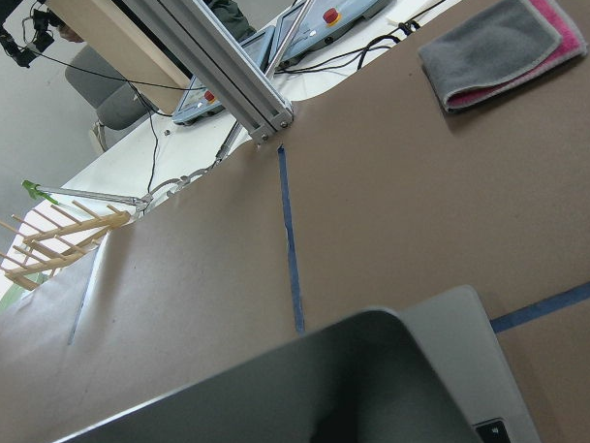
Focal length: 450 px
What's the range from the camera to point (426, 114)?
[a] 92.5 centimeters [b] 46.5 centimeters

[b]

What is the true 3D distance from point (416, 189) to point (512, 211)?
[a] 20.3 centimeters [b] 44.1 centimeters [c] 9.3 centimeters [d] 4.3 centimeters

[c]

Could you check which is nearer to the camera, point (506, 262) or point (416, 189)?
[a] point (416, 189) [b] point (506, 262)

[b]

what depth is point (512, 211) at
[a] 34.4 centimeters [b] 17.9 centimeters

[a]

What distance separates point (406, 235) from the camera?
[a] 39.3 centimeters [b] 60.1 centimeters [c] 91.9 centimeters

[a]

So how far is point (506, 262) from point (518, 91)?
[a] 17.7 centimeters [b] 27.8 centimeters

[a]

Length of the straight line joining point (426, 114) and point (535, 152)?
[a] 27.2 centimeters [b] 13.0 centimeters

[b]

